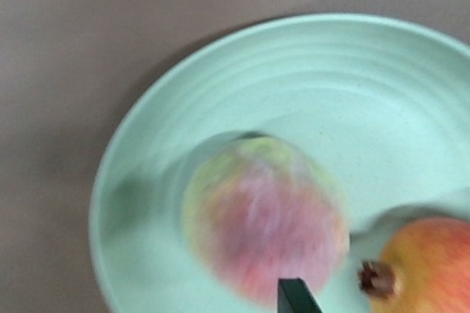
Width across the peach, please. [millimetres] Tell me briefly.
Best guess: 75 millimeters.
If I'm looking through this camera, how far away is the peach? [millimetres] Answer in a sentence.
The camera is 214 millimeters from the peach.
